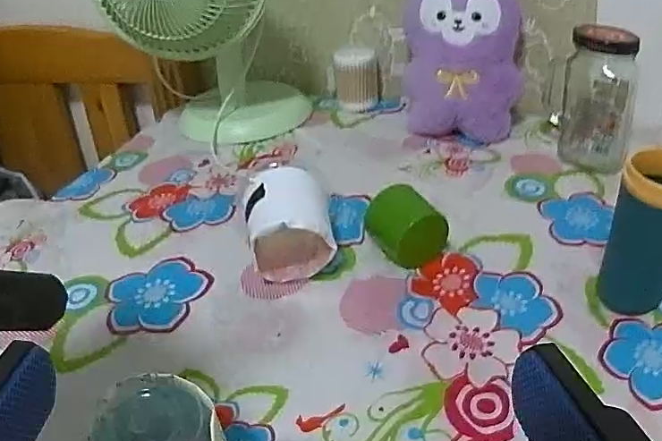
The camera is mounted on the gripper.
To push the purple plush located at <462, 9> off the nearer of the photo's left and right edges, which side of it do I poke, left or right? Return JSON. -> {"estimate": "left"}
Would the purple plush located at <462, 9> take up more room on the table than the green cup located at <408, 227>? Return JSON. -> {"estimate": "yes"}
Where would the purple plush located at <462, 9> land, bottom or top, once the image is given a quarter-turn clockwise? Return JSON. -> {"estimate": "bottom"}
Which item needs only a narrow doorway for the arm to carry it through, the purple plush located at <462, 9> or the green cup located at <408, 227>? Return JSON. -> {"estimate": "the green cup"}
